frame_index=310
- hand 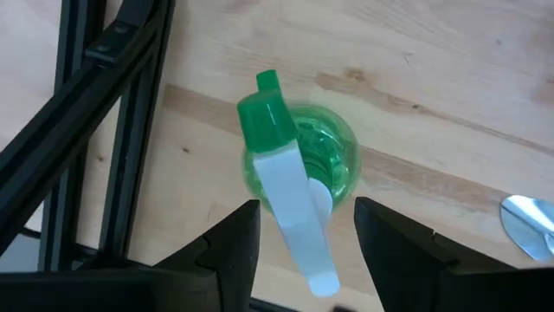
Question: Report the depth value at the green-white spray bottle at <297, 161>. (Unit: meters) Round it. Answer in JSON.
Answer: {"estimate_m": 0.08}

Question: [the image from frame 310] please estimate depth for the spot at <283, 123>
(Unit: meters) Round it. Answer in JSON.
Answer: {"estimate_m": 0.08}

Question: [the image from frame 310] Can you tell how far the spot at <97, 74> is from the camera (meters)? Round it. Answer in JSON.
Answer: {"estimate_m": 0.16}

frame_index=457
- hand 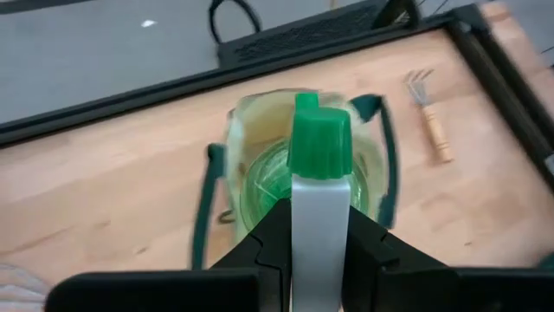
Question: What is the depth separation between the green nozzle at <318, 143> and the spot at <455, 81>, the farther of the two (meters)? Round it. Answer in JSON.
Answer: {"estimate_m": 0.41}

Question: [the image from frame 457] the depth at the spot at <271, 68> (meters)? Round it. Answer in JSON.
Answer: {"estimate_m": 0.40}

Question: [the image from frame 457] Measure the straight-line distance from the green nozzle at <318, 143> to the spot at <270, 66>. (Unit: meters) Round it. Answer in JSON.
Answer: {"estimate_m": 0.36}

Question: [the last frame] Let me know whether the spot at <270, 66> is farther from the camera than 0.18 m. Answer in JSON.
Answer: {"estimate": true}

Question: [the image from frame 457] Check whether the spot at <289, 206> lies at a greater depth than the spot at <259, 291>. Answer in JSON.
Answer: {"estimate": true}

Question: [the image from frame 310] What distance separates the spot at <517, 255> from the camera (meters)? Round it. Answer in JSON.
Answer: {"estimate_m": 0.26}

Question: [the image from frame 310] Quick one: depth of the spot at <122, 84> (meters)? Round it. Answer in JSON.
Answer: {"estimate_m": 0.18}

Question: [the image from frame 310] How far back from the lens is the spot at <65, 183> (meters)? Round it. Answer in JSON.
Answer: {"estimate_m": 0.24}

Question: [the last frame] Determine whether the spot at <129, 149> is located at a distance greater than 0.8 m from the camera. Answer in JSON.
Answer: {"estimate": false}

